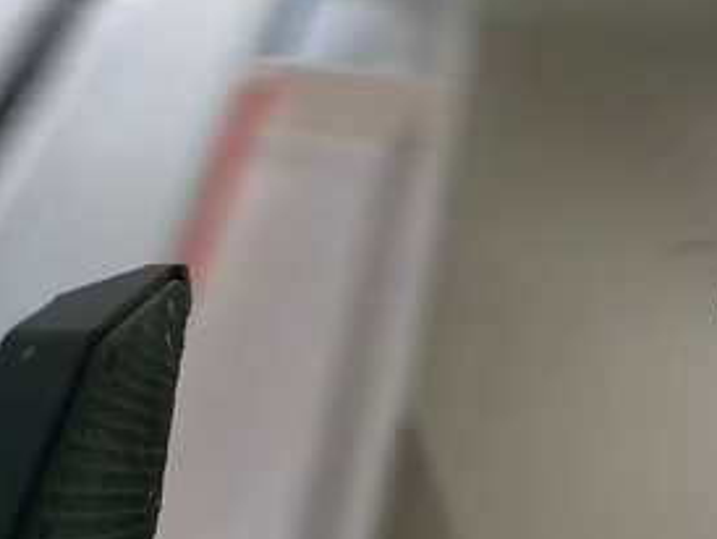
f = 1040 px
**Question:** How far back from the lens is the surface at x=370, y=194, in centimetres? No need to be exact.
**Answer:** 20

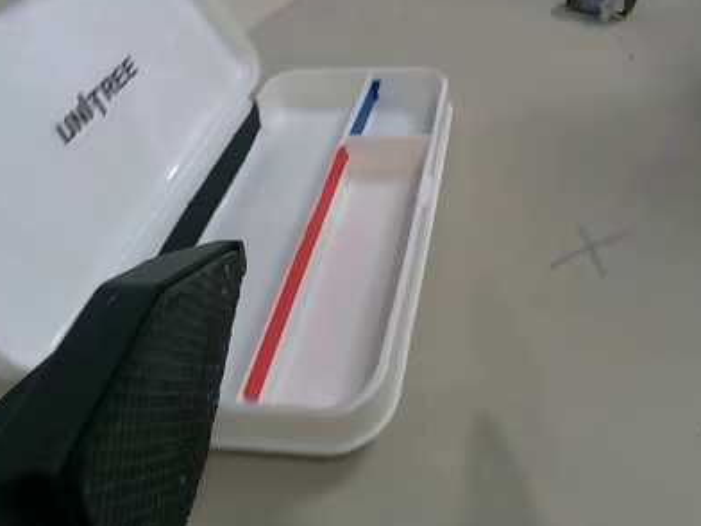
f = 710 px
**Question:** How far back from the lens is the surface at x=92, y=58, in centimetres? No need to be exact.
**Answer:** 25

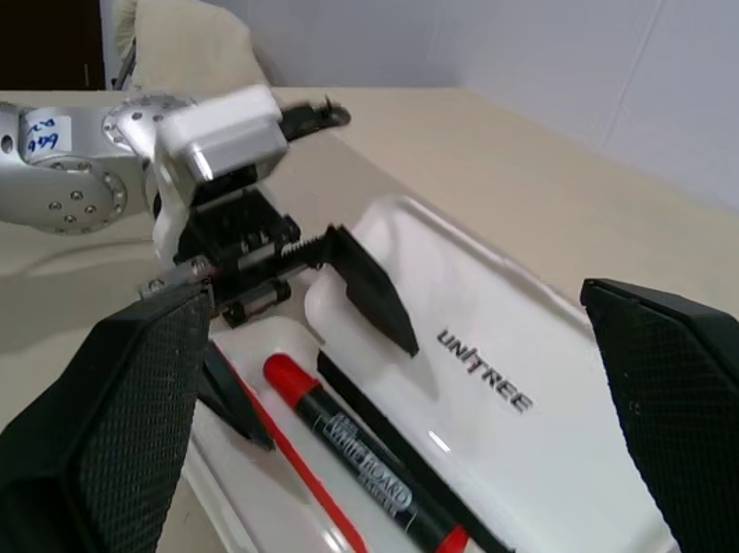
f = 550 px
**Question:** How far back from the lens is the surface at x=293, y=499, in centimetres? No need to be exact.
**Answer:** 23

